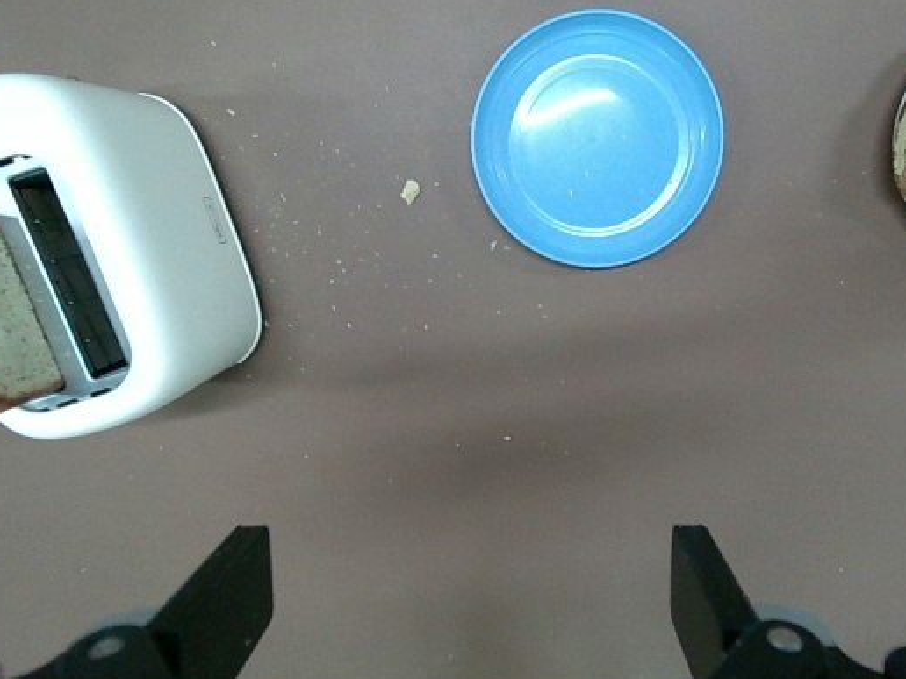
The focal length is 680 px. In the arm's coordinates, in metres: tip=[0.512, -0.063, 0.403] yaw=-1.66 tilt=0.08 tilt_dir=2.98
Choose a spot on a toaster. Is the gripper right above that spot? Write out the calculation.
Toaster: pixel (162, 258)
Going straight down, the gripper lands at: (507, 275)
Error right in the picture ~ -0.216 m
Error up in the picture ~ 0.037 m
Picture right, in the arm's axes = (cos(yaw), sin(yaw)) = (cos(-1.66), sin(-1.66)) = (-0.089, -0.996)
Picture up, in the arm's axes = (-sin(yaw), cos(yaw)) = (0.996, -0.089)
Move = error right * picture right + error up * picture up = -0.216 * (-0.089, -0.996) + 0.037 * (0.996, -0.089) = (0.056, 0.212) m
New position = tip + move = (0.512, -0.063) + (0.056, 0.212) = (0.568, 0.149) m
Length of the move = sqrt(0.056**2 + 0.212**2) = 0.219 m
Lined up (within 0.02 m)? 0.219 >= 0.02, so no
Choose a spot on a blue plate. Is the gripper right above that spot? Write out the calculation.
Blue plate: pixel (599, 137)
Going straight down, the gripper lands at: (507, 275)
Error right in the picture ~ 0.076 m
Error up in the picture ~ 0.111 m
Picture right, in the arm's axes = (cos(yaw), sin(yaw)) = (cos(-1.66), sin(-1.66)) = (-0.089, -0.996)
Picture up, in the arm's axes = (-sin(yaw), cos(yaw)) = (0.996, -0.089)
Move = error right * picture right + error up * picture up = 0.076 * (-0.089, -0.996) + 0.111 * (0.996, -0.089) = (0.104, -0.086) m
New position = tip + move = (0.512, -0.063) + (0.104, -0.086) = (0.616, -0.149) m
Length of the move = sqrt(0.104**2 + (-0.086)**2) = 0.135 m
Lined up (within 0.02 m)? 0.135 >= 0.02, so no
